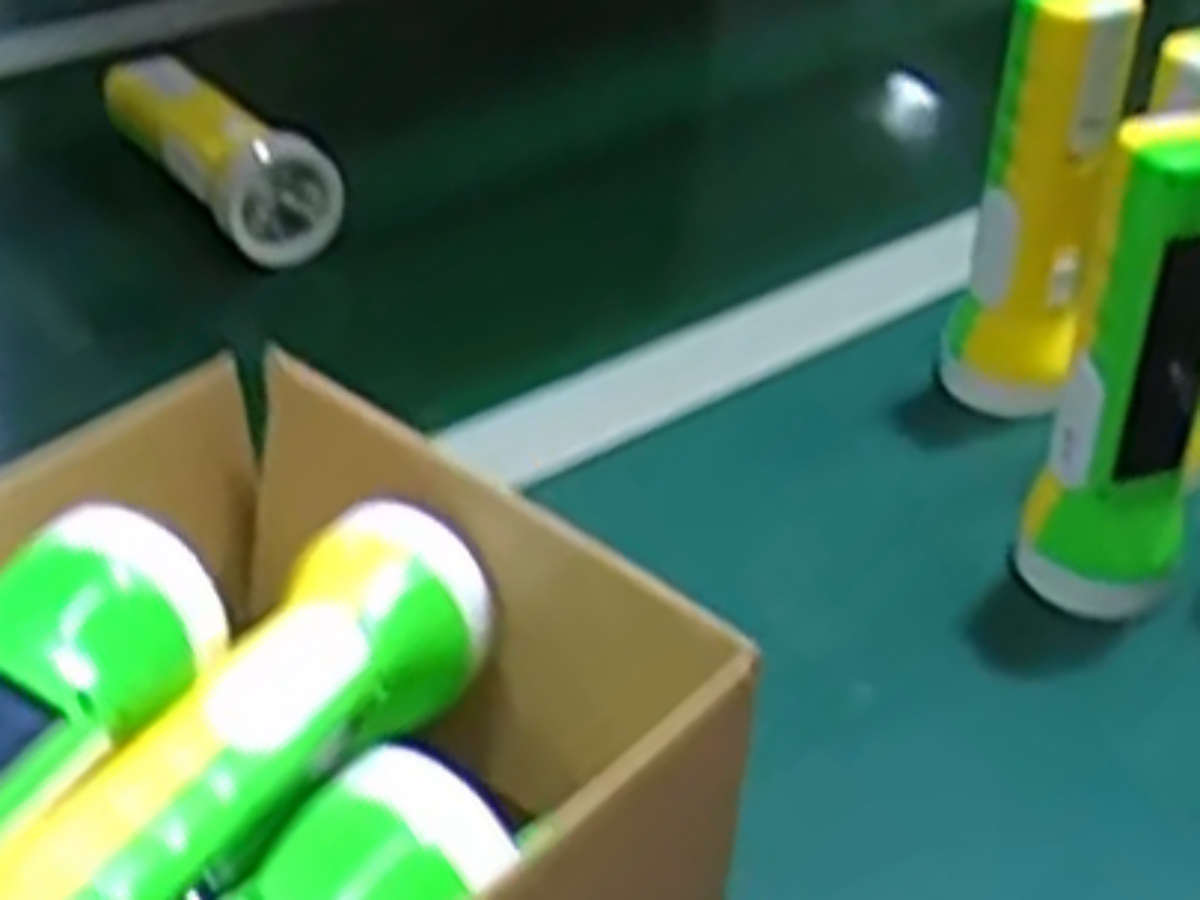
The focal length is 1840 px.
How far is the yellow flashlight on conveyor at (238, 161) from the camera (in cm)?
84.2
